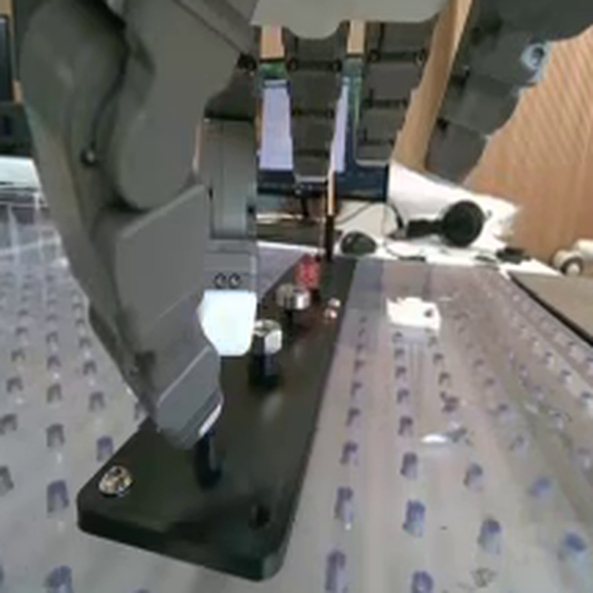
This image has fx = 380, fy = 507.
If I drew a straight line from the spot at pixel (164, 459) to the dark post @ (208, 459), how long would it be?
1.7 cm
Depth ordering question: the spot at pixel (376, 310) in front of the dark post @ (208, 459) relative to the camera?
no
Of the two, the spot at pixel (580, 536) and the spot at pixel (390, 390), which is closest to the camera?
the spot at pixel (580, 536)
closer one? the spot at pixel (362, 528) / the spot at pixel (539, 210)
the spot at pixel (362, 528)
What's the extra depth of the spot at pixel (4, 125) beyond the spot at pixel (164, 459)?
120.0 cm
